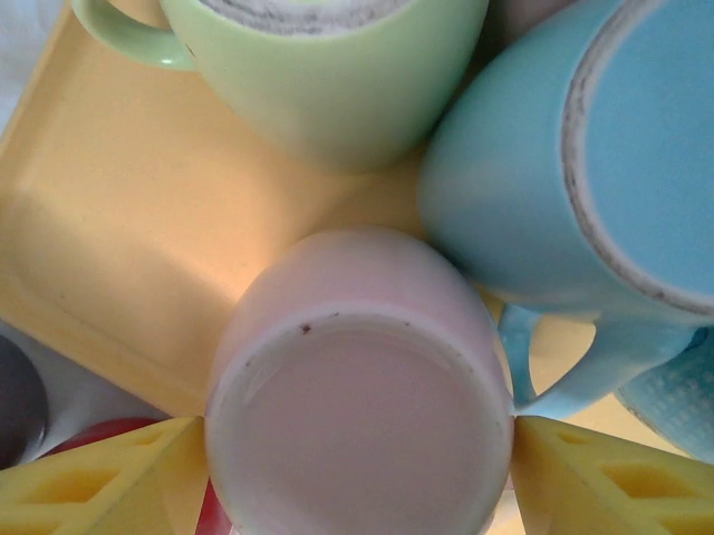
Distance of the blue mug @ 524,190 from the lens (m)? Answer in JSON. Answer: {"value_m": 0.078}
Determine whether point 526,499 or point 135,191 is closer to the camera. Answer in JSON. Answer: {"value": "point 526,499"}
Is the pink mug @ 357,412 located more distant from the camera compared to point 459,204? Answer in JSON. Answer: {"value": false}
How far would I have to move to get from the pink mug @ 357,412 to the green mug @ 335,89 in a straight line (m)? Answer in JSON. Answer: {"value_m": 0.060}
